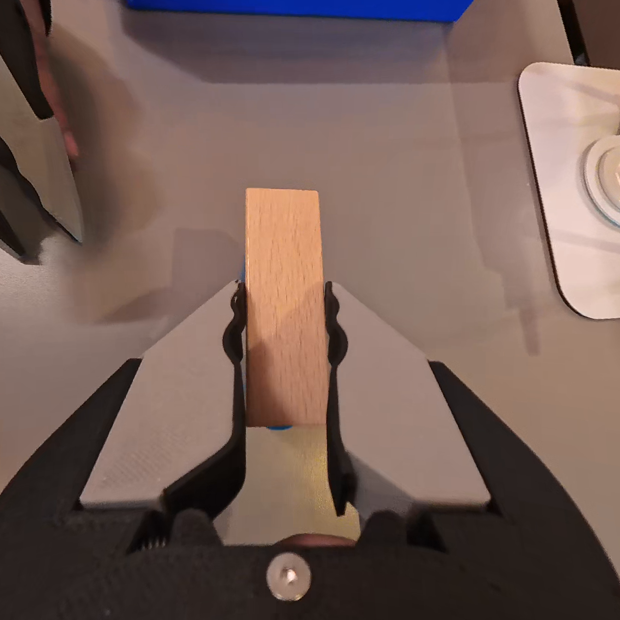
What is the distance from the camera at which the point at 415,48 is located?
319 millimetres

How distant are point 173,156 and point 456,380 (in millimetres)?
235

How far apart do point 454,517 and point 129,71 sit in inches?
12.24

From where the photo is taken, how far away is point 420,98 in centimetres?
30.9

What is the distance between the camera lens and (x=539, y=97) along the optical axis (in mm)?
336

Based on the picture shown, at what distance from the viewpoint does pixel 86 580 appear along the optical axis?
46 mm

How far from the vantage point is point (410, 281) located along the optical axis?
0.895ft

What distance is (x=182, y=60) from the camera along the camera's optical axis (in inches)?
10.38

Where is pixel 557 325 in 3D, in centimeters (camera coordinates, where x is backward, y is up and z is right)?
(-29.6, -1.3, 18.7)

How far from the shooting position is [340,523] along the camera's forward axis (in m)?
0.225

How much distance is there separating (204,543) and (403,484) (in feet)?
0.113

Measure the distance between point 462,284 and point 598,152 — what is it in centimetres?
17.8

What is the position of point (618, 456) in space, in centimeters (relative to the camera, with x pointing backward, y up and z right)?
(-28.5, -10.8, 22.5)

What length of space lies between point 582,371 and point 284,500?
242mm

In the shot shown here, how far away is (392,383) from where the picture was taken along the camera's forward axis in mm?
88

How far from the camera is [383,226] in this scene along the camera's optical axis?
0.277 metres

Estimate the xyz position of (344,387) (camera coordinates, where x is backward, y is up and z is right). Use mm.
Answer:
(-87, -18, 8)

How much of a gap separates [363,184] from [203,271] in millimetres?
134
